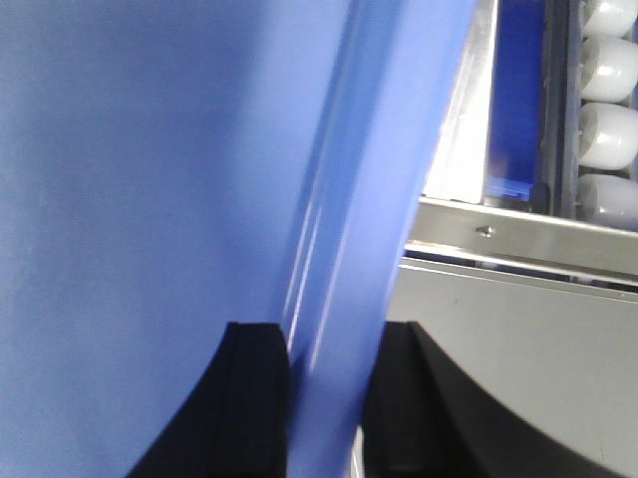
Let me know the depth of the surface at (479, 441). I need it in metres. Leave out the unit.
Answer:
0.067
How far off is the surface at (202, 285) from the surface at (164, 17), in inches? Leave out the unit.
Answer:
4.1
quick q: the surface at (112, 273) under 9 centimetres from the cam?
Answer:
no
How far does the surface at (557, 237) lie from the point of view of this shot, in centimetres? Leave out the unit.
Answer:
23.0
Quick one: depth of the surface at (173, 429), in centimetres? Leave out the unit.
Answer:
7.4
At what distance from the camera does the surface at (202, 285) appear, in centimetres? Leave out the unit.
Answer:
18.4
